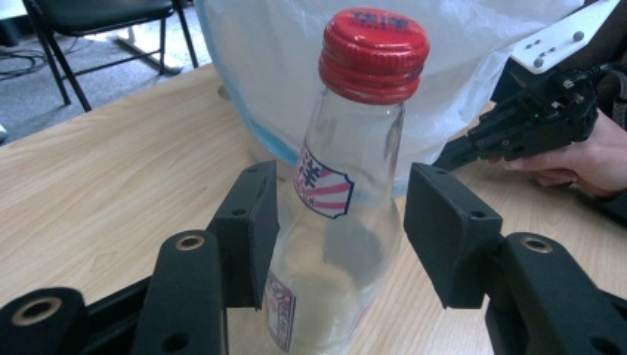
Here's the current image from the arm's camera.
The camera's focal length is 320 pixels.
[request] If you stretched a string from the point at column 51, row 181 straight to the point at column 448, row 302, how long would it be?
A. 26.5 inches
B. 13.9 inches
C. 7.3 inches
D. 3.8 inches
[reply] B
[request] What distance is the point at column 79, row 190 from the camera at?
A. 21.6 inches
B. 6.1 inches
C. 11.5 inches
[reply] C
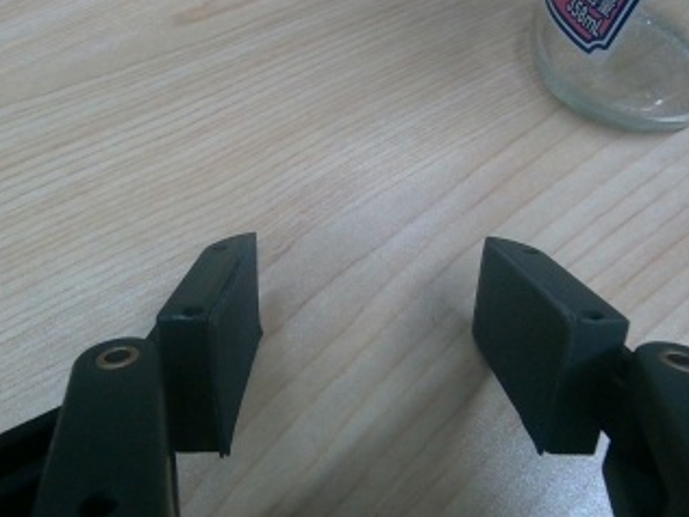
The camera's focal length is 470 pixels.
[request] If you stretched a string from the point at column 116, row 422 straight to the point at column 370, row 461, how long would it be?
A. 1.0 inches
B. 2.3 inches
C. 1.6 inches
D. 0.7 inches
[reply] B
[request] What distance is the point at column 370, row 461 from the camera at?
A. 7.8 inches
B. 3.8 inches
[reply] B
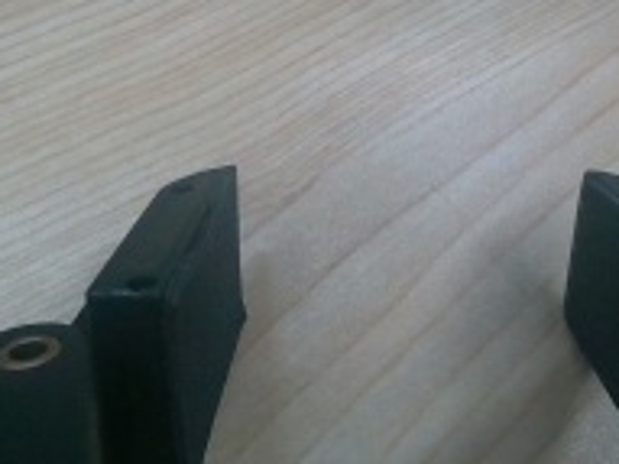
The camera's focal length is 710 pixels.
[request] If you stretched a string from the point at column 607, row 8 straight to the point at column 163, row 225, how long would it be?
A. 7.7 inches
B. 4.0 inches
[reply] B
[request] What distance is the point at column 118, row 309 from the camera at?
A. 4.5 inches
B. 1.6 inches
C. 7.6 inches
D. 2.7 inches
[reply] D
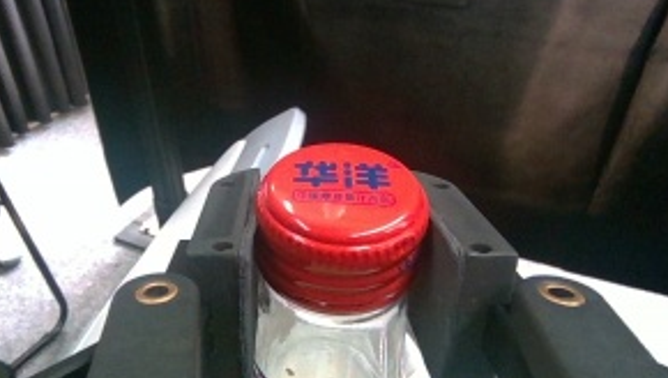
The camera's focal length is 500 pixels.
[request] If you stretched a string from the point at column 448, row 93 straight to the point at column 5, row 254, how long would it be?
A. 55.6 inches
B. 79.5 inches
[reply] A
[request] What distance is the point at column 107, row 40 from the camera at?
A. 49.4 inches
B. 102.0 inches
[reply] A
